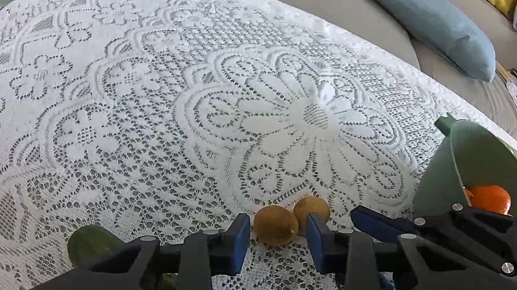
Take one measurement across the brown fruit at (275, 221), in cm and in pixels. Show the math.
True span ~ 2.6 cm
Opposite edges: (273, 245), (277, 205)
Span in pixels = sqrt((277 - 273)**2 + (245 - 205)**2) = 40 px
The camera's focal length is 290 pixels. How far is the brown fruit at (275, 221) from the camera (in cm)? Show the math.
Distance from the camera = focal length * true span / span in pixels = 290 * 2.6 / 40 = 18.9 cm
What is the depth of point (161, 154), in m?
0.20
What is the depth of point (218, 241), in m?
0.10
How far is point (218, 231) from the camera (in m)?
0.18
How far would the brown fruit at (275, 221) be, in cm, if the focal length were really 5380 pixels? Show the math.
Distance from the camera = focal length * true span / span in pixels = 5380 * 2.6 / 40 = 349.7 cm
